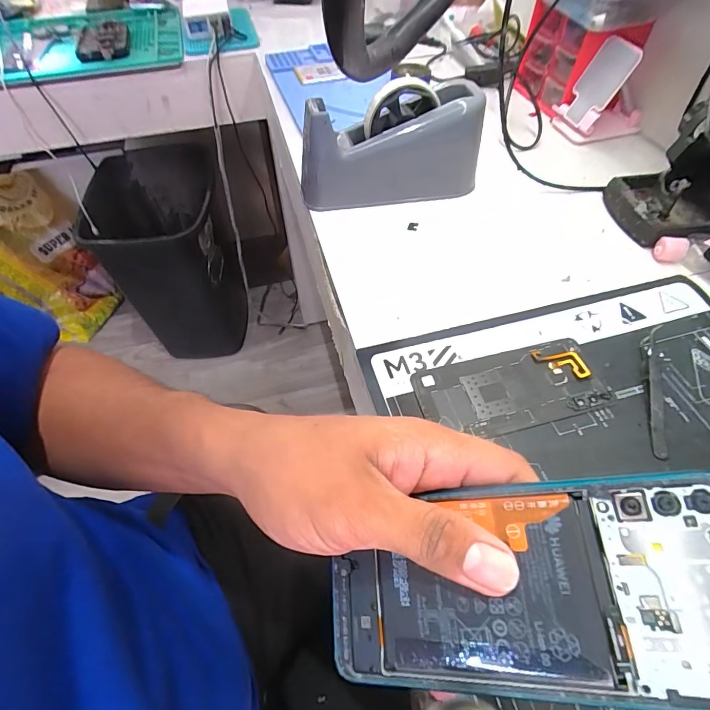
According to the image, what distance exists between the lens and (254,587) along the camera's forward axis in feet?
1.338

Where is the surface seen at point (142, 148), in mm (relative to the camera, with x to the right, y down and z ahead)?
(-639, -622, 1231)

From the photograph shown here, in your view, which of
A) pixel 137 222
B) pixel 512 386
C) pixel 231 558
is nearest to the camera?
pixel 512 386

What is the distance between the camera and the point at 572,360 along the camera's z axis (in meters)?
0.343

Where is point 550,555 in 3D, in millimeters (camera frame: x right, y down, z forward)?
(75, 77, 156)

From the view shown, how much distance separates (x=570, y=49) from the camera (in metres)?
0.665

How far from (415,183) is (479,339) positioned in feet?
0.721

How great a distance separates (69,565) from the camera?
19.0 cm

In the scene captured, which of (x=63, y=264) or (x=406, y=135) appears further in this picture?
(x=63, y=264)

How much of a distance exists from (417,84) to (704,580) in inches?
18.07

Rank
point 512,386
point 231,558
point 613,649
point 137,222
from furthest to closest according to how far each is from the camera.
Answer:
1. point 137,222
2. point 231,558
3. point 512,386
4. point 613,649

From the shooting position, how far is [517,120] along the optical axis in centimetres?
60.4

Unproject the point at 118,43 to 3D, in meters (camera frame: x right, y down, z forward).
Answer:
(-0.448, -0.588, 0.772)

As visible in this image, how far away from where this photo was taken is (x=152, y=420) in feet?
0.760

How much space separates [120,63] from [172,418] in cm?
87.7

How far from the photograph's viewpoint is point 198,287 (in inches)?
42.37

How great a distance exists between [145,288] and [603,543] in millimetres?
1137

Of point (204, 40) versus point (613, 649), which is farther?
point (204, 40)

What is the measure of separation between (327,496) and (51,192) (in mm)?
1608

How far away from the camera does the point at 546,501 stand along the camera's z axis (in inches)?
6.40

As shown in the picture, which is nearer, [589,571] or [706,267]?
[589,571]

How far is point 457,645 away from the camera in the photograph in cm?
15.9

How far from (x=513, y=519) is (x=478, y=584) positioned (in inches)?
1.13
